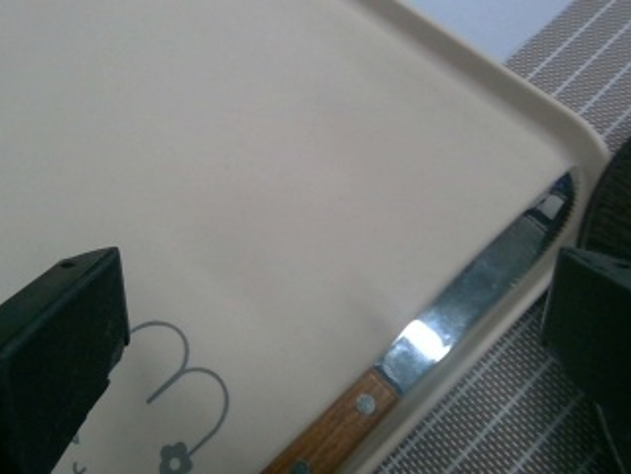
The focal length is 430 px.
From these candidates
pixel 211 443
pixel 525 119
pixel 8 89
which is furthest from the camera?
pixel 8 89

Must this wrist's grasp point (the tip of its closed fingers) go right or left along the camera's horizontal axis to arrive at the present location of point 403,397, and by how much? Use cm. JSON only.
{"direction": "right", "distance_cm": 2.4}

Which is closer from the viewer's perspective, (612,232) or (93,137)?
(612,232)

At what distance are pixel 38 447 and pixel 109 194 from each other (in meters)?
0.132

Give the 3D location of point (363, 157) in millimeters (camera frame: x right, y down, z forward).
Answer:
(19, -33, 177)

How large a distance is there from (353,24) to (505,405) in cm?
17.2

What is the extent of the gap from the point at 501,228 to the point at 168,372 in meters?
0.132

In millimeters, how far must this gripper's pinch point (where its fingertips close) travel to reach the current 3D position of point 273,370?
55

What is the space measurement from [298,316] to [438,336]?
4.8cm

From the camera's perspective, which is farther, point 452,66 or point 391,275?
point 452,66

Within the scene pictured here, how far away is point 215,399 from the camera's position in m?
0.144

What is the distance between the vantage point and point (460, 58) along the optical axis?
7.30 inches

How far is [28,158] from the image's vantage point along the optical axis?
183mm

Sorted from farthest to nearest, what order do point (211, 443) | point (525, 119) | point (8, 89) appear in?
point (8, 89), point (525, 119), point (211, 443)

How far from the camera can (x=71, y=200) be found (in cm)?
17.5

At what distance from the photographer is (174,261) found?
0.163 meters

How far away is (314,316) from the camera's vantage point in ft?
0.504

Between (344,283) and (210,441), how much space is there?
0.070 metres

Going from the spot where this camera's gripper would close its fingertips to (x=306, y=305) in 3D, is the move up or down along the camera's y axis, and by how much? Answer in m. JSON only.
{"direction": "down", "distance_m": 0.018}

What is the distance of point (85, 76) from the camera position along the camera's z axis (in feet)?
0.651

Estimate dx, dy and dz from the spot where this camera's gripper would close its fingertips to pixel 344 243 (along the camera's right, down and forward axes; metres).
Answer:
(0.008, -0.004, 0.051)

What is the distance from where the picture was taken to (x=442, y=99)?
0.185 m

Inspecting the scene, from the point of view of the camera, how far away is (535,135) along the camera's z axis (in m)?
0.175

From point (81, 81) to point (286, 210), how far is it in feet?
0.398

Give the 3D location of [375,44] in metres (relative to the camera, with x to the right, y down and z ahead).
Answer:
(0.027, -0.088, 0.197)

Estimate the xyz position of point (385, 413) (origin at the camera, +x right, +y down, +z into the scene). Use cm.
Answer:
(2.1, 5.3, 13.1)

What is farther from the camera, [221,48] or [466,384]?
[221,48]
